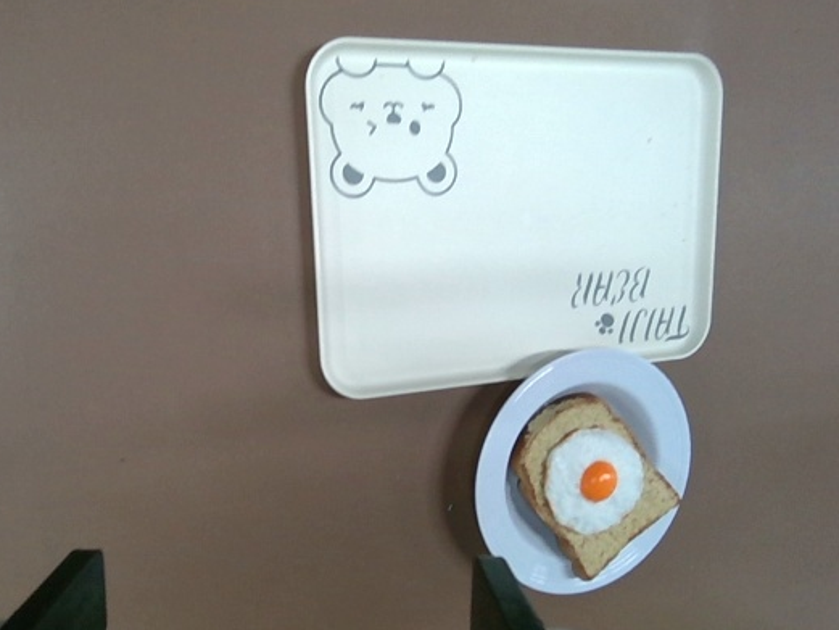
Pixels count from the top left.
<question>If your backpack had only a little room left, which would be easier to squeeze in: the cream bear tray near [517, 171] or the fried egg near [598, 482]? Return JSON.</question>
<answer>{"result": "the fried egg"}</answer>
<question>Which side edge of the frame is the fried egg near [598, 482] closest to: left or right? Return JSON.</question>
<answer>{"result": "right"}</answer>
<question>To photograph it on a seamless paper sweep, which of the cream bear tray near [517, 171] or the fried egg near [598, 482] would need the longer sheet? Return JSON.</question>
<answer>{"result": "the cream bear tray"}</answer>
